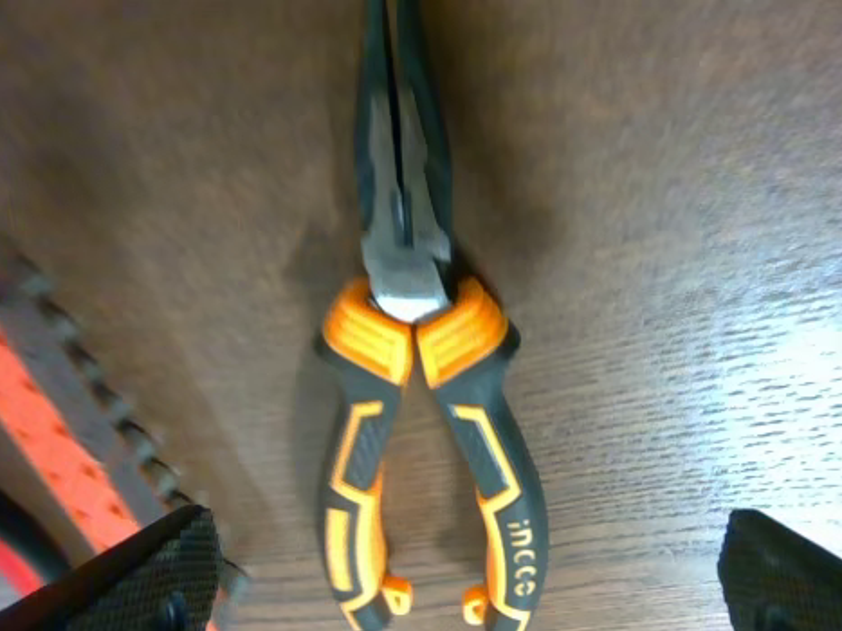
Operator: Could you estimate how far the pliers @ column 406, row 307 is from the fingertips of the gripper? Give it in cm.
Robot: 4.5
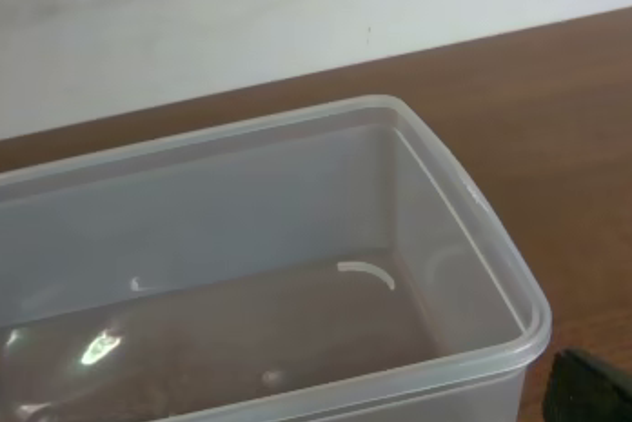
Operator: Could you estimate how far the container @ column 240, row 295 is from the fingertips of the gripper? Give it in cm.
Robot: 26.6
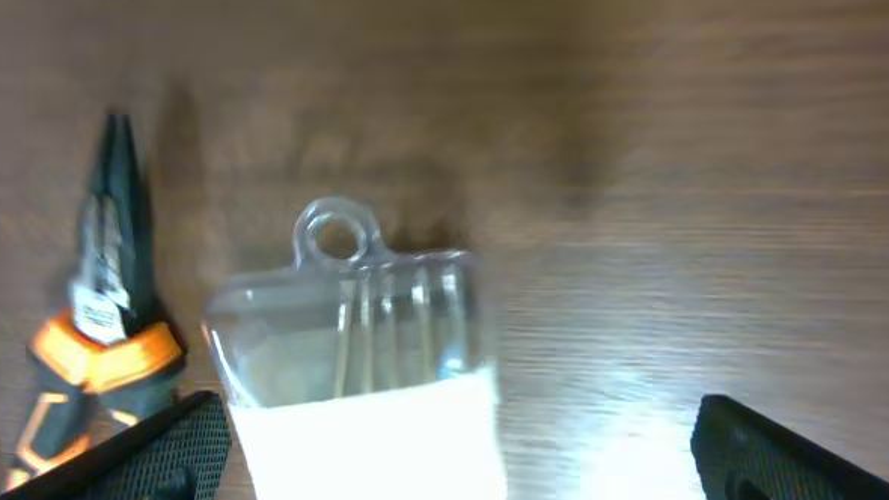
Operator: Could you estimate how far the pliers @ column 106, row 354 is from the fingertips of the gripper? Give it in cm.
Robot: 11.0
